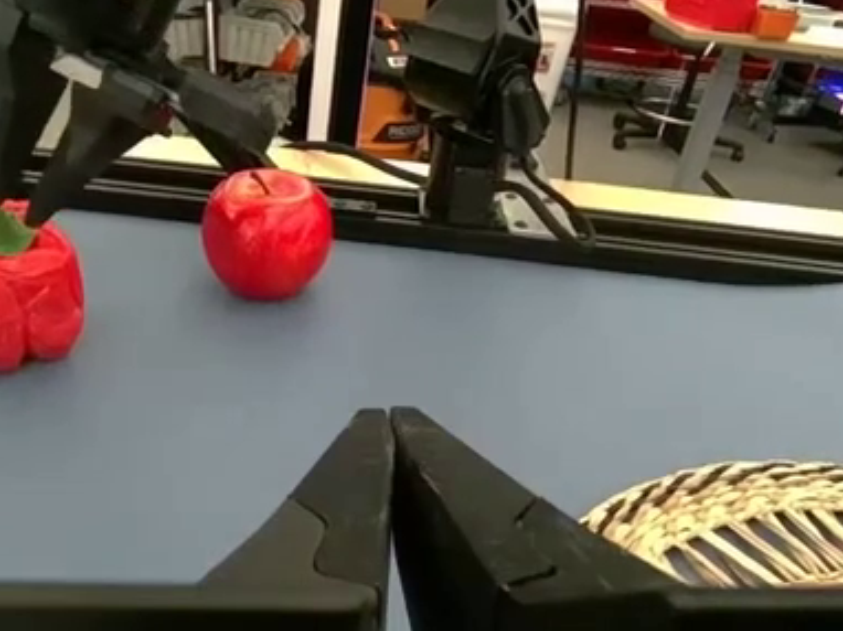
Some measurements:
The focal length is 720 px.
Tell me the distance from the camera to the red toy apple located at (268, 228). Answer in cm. 41.3 cm
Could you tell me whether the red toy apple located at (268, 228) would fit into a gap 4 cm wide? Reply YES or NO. NO
